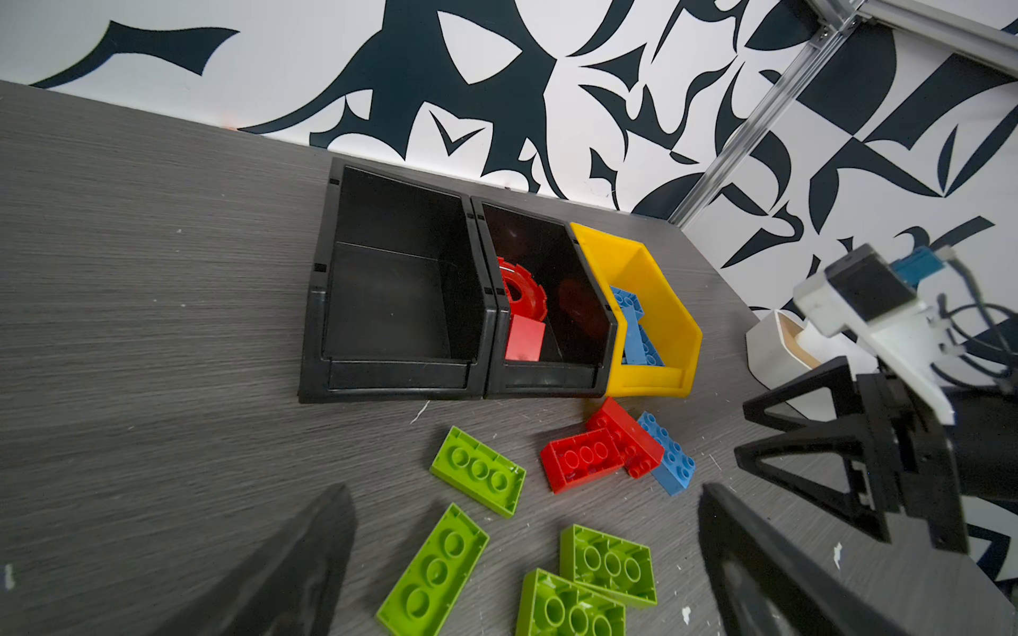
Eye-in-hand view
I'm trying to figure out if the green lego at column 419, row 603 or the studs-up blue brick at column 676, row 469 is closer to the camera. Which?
green lego

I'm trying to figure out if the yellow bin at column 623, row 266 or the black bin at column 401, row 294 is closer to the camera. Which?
black bin

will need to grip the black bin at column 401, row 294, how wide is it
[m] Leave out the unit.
0.120

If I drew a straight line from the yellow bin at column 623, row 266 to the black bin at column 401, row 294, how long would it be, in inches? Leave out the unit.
10.9

